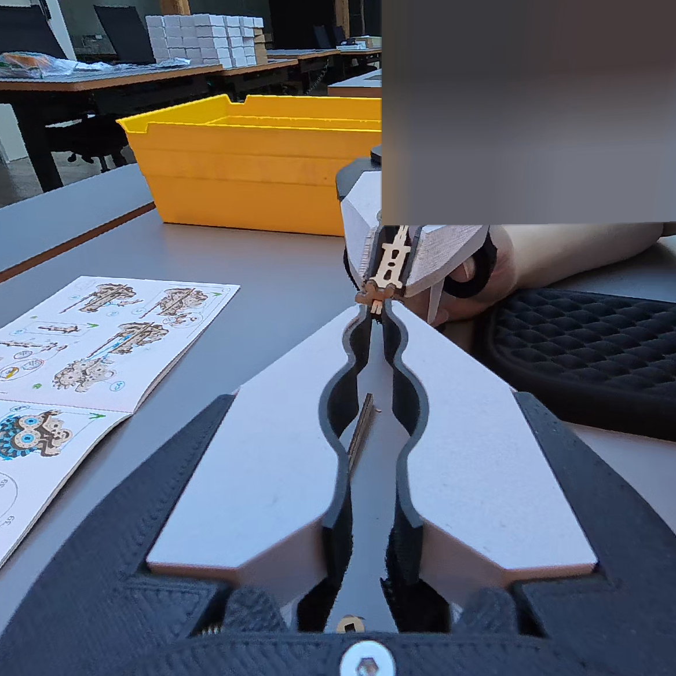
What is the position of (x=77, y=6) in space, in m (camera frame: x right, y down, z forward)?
(-2.450, -3.164, 4.813)

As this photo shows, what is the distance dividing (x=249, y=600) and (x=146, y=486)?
29 mm

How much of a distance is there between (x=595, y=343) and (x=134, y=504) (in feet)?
0.874

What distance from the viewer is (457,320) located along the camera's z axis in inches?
12.92

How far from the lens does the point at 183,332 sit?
0.333m

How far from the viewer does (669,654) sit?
50mm

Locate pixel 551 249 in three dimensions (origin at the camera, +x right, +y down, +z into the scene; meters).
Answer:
(0.162, -0.065, 0.336)

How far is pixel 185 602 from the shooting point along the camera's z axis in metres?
0.062

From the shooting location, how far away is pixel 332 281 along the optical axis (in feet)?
1.285

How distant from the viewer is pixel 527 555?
62mm

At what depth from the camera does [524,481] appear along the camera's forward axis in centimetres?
7.3

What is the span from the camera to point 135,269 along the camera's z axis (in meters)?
0.431

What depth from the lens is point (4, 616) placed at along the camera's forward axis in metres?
0.179

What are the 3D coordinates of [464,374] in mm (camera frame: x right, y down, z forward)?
(28, 8, 98)
